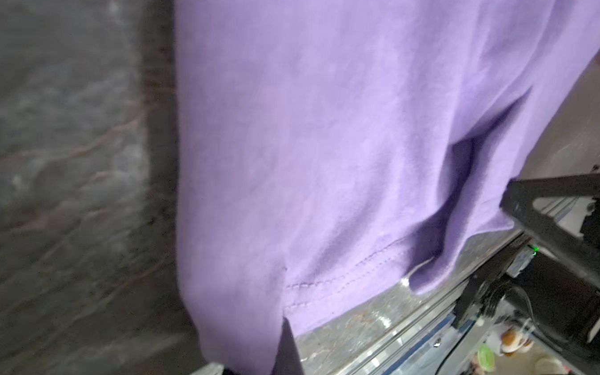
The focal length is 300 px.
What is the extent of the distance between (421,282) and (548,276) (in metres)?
0.256

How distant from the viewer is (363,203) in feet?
0.282

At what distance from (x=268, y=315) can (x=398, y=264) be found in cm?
6.8

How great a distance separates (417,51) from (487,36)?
0.027 meters

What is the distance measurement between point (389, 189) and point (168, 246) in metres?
0.060

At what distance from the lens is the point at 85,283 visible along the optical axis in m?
0.053

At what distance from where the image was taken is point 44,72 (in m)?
0.035

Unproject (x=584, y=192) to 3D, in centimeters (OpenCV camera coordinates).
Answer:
(14.1, 0.2, 16.9)

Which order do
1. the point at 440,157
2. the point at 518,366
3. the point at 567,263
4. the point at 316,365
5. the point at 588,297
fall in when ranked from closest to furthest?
the point at 440,157 < the point at 316,365 < the point at 567,263 < the point at 588,297 < the point at 518,366

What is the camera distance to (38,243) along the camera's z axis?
0.045m

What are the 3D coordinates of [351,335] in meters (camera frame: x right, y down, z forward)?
(0.025, 0.071, 0.164)

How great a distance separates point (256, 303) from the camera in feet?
0.243

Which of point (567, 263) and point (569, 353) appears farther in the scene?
point (569, 353)

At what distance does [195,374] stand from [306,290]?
0.041m

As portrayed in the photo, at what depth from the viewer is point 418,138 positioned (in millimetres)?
81

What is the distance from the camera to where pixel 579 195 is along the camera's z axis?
0.172 meters

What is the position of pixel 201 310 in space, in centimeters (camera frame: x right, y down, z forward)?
(-2.2, 2.6, 6.6)

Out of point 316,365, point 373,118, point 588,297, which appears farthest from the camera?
point 588,297

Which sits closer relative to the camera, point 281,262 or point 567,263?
point 281,262

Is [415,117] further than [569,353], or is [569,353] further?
[569,353]

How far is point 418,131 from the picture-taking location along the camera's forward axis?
79 millimetres

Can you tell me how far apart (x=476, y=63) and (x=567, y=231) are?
14.2 centimetres

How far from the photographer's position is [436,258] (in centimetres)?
14.4
